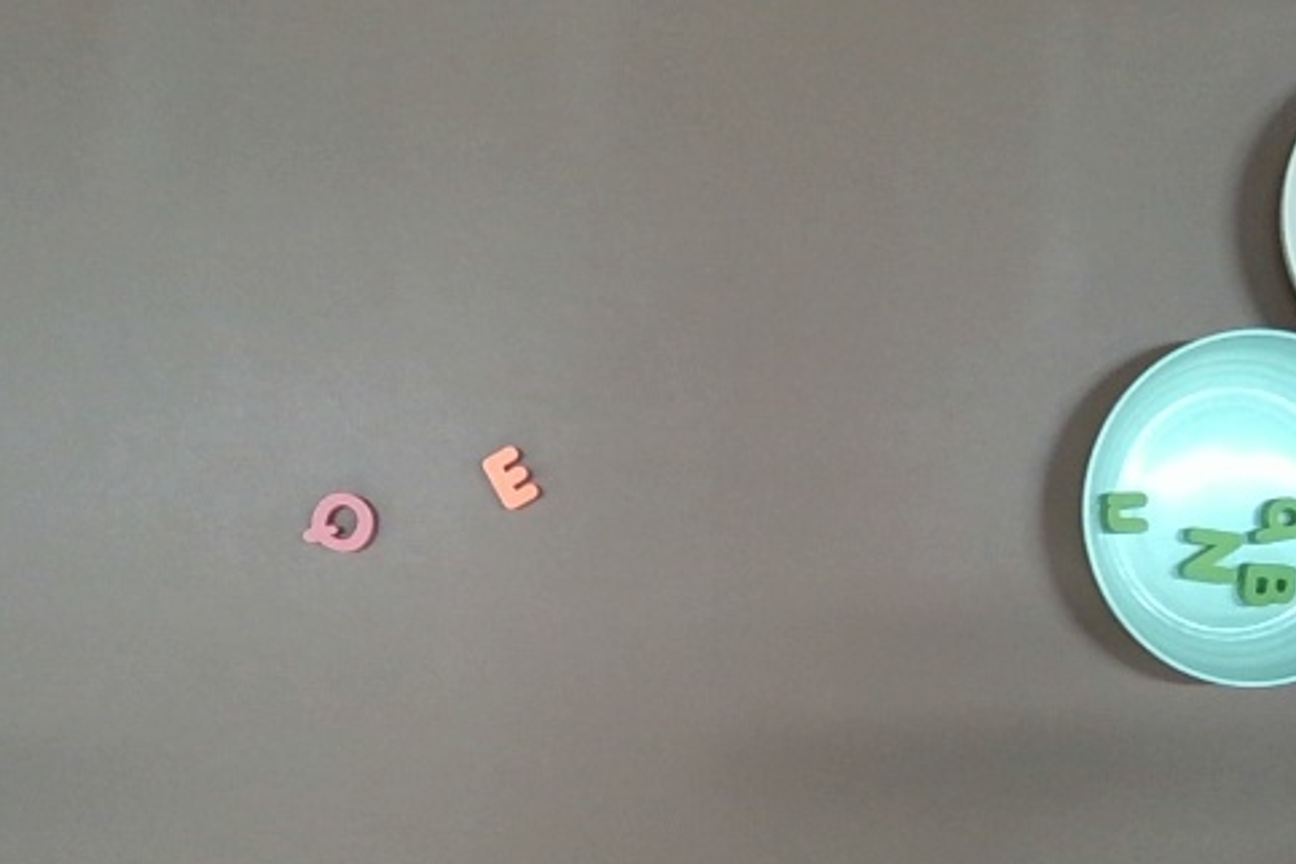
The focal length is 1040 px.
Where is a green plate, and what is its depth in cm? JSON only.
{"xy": [1254, 484], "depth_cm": 59.4}
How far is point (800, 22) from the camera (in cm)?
58.2
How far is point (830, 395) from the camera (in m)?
0.588
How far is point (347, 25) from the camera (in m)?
0.570
